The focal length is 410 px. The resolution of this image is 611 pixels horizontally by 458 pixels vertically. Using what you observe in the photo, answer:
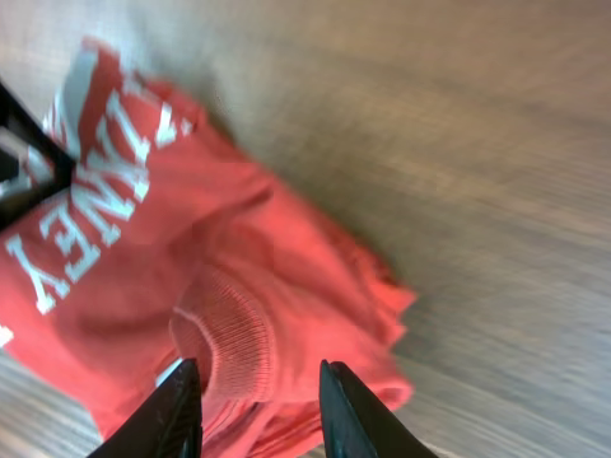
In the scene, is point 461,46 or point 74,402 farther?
point 74,402

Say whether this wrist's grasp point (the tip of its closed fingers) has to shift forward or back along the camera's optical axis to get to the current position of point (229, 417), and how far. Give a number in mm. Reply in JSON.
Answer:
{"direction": "forward", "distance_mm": 97}

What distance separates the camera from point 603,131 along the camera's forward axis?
204mm

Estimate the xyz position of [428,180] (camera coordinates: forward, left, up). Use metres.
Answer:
(0.213, -0.061, 0.025)

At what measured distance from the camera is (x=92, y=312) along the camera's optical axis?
198 mm

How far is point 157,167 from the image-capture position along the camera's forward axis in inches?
8.11

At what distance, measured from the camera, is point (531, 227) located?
0.207 meters

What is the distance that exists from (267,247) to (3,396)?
0.666 feet

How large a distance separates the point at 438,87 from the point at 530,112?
0.045 m

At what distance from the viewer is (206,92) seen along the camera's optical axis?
22.9 cm

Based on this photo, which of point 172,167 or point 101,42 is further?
point 101,42

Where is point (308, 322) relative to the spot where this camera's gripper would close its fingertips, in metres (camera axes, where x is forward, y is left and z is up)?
(0.081, -0.009, -0.005)

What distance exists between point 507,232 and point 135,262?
18.5 cm

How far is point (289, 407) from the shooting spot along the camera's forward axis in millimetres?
198

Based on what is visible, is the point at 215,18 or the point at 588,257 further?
the point at 215,18

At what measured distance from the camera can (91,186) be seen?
0.205 m

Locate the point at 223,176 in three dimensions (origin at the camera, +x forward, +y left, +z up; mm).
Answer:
(208, 42, 27)

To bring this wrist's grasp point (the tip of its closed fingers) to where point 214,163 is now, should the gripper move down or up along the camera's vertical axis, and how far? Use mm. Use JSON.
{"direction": "up", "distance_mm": 68}

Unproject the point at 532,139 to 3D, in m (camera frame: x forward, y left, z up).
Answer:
(0.208, -0.109, 0.043)

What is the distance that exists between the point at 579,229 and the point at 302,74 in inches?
6.13

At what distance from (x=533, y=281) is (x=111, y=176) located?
0.216 metres

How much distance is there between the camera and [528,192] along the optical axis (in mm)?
207

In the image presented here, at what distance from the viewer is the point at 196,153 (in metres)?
0.208

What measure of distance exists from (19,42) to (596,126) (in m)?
0.328

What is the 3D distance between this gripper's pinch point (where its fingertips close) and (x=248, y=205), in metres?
0.123
